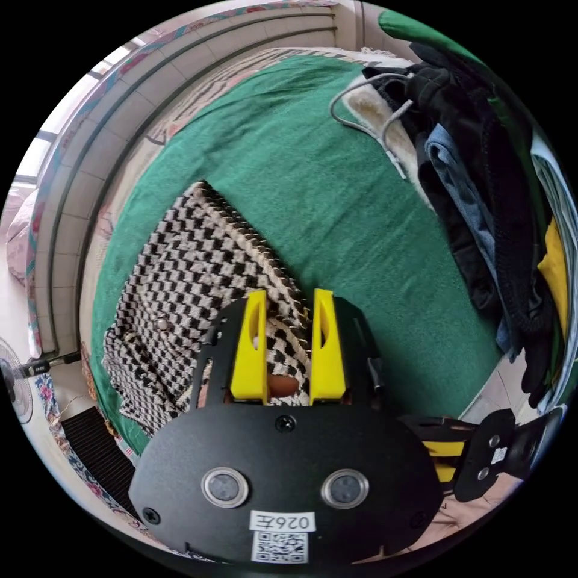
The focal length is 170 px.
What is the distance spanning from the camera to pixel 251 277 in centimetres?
24.5

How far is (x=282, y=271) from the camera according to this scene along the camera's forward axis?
0.227 metres
